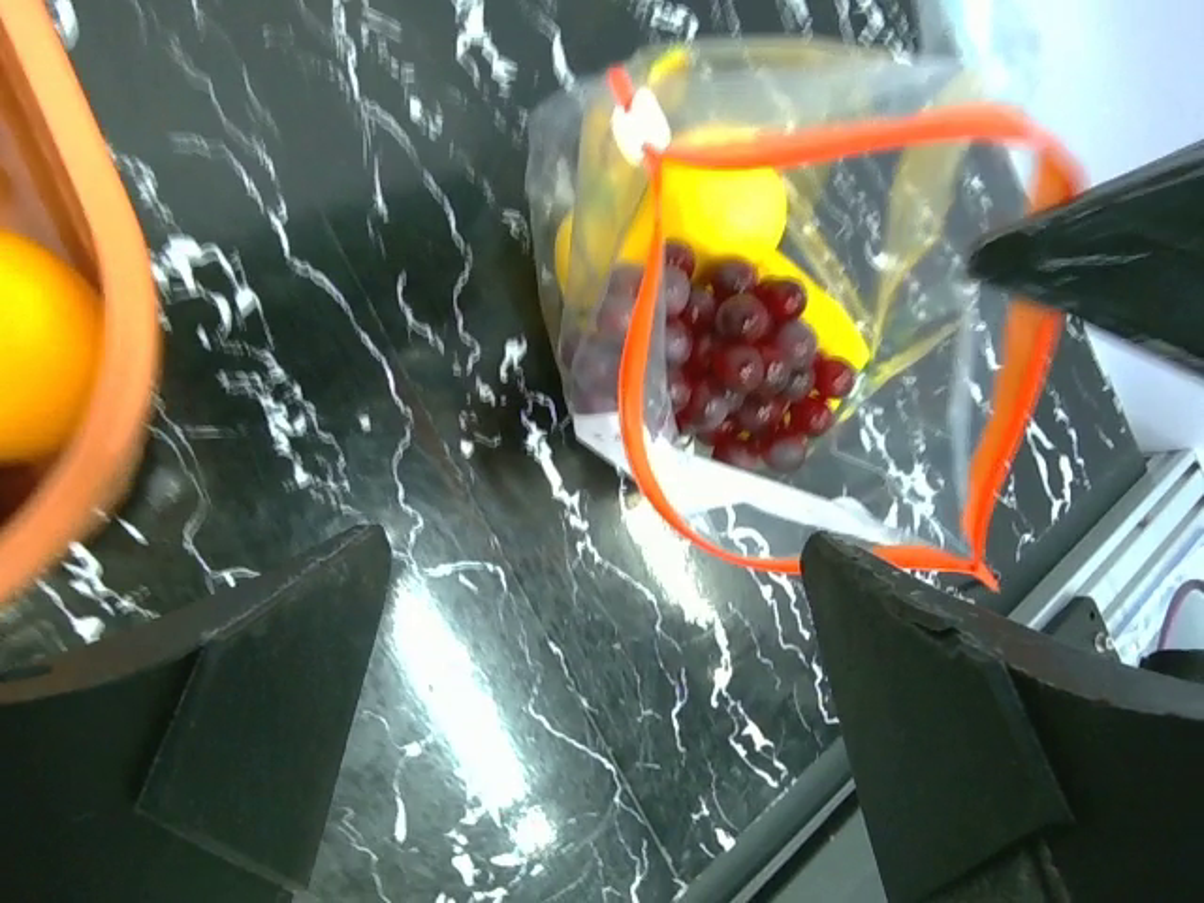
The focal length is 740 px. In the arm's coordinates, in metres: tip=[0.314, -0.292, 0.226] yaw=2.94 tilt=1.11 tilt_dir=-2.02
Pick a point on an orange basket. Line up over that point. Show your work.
Orange basket: pixel (44, 93)
Going straight down, the gripper lands at: (395, 573)
Offset right in the picture ≈ -0.110 m
Offset up in the picture ≈ 0.094 m
Picture right, in the arm's axes = (cos(yaw), sin(yaw)) = (cos(2.94), sin(2.94)) = (-0.980, 0.200)
Picture up, in the arm's axes = (-sin(yaw), cos(yaw)) = (-0.200, -0.980)
Move = offset right × picture right + offset up × picture up = -0.110 × (-0.980, 0.200) + 0.094 × (-0.200, -0.980) = (0.089, -0.114) m
New position = tip + move = (0.314, -0.292) + (0.089, -0.114) = (0.403, -0.406) m
Length of the move = √(0.089² + (-0.114)²) = 0.145 m
Lined up before the move (within 0.02 m)? 0.145 ≥ 0.02, so no
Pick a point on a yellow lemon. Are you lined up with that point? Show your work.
Yellow lemon: pixel (47, 301)
Going straight down, the gripper lands at: (395, 573)
Offset right in the picture ≈ -0.119 m
Offset up in the picture ≈ 0.070 m
Picture right, in the arm's axes = (cos(yaw), sin(yaw)) = (cos(2.94), sin(2.94)) = (-0.980, 0.200)
Picture up, in the arm's axes = (-sin(yaw), cos(yaw)) = (-0.200, -0.980)
Move = offset right × picture right + offset up × picture up = -0.119 × (-0.980, 0.200) + 0.070 × (-0.200, -0.980) = (0.103, -0.092) m
New position = tip + move = (0.314, -0.292) + (0.103, -0.092) = (0.417, -0.384) m
Length of the move = √(0.103² + (-0.092)²) = 0.138 m
Lined up (within 0.02 m)? 0.138 ≥ 0.02, so no
